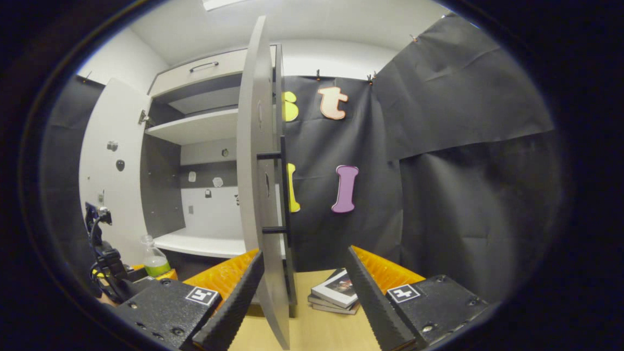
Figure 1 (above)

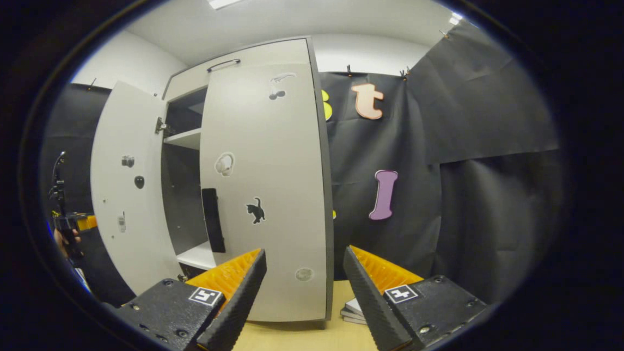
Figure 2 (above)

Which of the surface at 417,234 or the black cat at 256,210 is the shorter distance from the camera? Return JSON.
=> {"value": "black cat at 256,210"}
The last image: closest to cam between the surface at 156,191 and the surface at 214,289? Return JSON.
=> {"value": "surface at 214,289"}
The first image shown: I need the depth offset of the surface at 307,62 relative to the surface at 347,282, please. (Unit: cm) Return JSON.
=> {"value_cm": 50.6}
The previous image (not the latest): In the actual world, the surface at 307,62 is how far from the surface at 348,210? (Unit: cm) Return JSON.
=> {"value_cm": 120.7}
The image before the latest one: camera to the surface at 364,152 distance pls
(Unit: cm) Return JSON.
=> {"value_cm": 97.7}
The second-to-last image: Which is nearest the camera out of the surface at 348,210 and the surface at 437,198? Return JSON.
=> {"value": "surface at 437,198"}
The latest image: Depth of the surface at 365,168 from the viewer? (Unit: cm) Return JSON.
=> {"value_cm": 86.2}
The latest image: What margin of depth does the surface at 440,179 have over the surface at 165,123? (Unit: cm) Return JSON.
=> {"value_cm": 35.0}
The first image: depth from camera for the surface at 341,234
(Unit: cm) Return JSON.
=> {"value_cm": 93.2}
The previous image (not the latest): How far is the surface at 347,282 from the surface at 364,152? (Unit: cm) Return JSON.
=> {"value_cm": 77.2}
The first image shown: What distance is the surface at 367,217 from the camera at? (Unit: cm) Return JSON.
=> {"value_cm": 94.1}
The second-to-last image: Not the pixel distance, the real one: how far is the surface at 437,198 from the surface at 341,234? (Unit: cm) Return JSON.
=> {"value_cm": 57.3}
